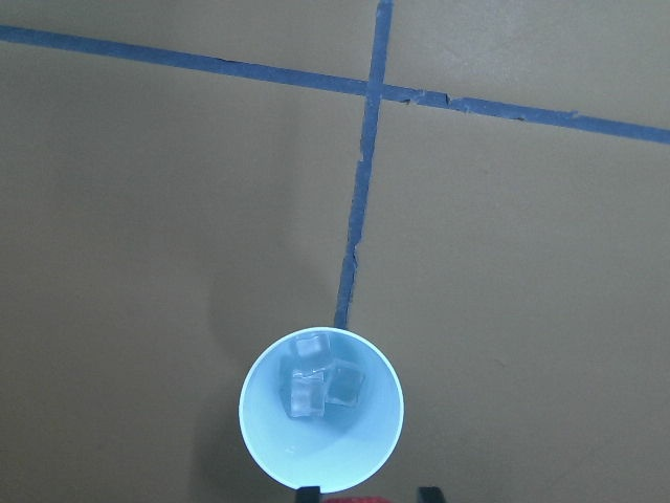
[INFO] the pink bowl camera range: Pink bowl not visible
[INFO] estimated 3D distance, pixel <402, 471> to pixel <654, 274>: 21 cm
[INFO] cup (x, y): <273, 439>
